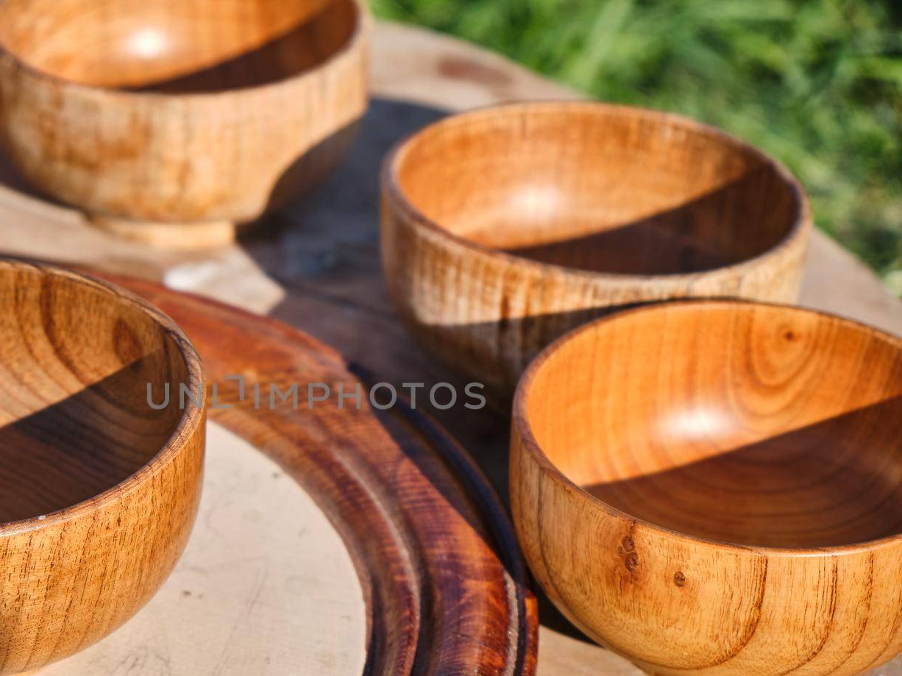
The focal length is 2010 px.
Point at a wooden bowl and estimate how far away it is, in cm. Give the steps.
Location: (576, 226)
Edge pixels: (385, 247), (805, 198)
Span in the image = √((805 − 385)² + (247 − 198)²) = 423 px
Real span ≈ 13.2 cm
Depth = focal length × real span ÷ span in the image = 2010 × 13.2 ÷ 423 = 62.7 cm
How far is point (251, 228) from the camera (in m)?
0.678
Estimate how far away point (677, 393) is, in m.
0.569
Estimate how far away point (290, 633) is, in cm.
49.5
